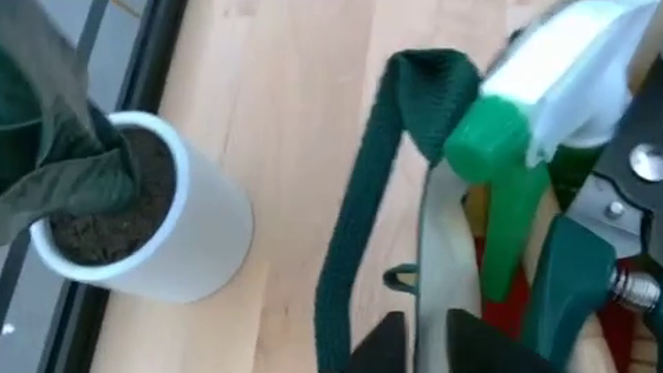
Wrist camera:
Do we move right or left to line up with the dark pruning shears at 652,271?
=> Right.
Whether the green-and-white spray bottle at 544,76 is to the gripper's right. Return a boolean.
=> True
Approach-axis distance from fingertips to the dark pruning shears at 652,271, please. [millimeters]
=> About 13 mm.
